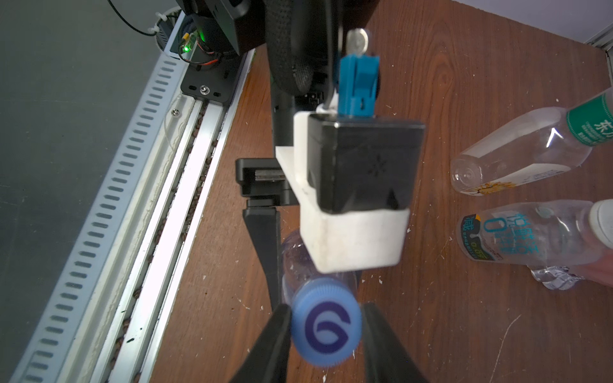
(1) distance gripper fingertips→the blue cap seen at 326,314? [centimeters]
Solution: 1.0 centimeters away.
